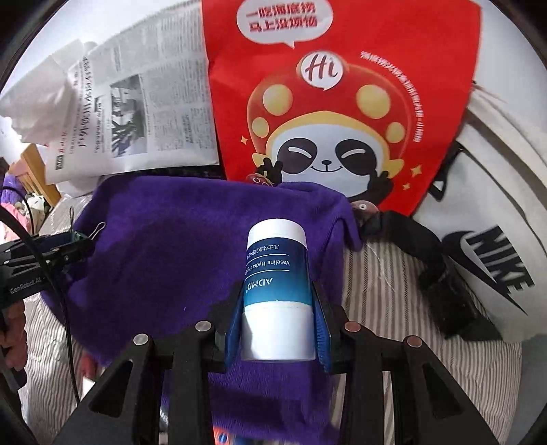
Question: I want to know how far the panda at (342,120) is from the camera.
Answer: 149 mm

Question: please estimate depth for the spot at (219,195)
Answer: 218 mm

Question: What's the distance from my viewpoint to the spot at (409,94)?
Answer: 114 mm

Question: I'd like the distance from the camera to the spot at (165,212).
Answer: 230 mm

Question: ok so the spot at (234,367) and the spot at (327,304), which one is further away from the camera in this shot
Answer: The spot at (234,367)

